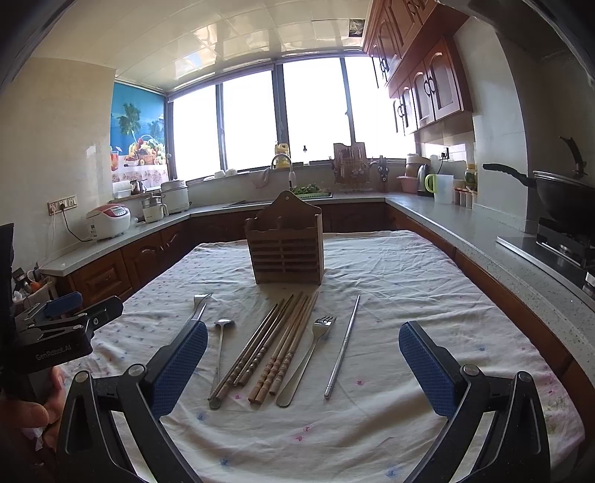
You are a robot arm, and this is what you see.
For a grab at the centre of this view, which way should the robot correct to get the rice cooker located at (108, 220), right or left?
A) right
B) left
B

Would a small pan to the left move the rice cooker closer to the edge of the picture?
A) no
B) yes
A

